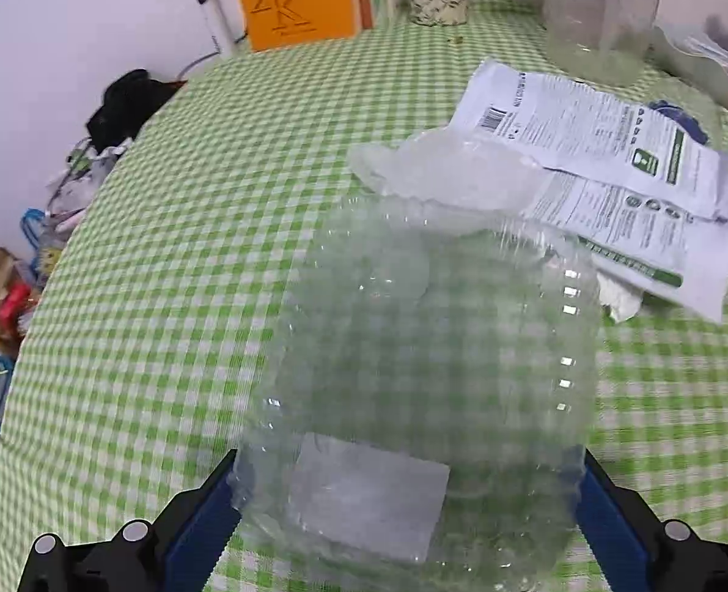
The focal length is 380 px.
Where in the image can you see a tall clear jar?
(599, 2)

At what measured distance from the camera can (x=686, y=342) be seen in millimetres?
125

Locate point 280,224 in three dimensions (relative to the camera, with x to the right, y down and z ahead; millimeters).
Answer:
(-46, -40, 202)

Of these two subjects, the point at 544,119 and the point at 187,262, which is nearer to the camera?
the point at 544,119

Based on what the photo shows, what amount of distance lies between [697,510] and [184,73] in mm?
850

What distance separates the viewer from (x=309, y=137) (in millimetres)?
248

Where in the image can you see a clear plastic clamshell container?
(427, 376)

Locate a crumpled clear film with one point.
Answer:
[445,170]

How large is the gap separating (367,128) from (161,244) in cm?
15.5

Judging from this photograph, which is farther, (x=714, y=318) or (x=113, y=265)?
(x=113, y=265)

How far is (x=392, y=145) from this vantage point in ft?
0.733

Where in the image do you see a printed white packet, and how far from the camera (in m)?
(604, 167), 0.152 m

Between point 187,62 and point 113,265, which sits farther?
point 187,62

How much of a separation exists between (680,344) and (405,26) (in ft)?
1.462

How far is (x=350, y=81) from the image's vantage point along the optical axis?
29.3 cm

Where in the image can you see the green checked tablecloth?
[164,254]

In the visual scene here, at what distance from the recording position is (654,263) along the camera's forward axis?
0.405ft

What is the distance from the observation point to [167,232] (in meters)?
0.223

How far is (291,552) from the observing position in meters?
0.111

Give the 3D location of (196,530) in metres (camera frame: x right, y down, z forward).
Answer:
(-0.042, 0.054, 0.071)

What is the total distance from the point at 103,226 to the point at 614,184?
0.352 m

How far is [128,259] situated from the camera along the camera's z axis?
0.722ft
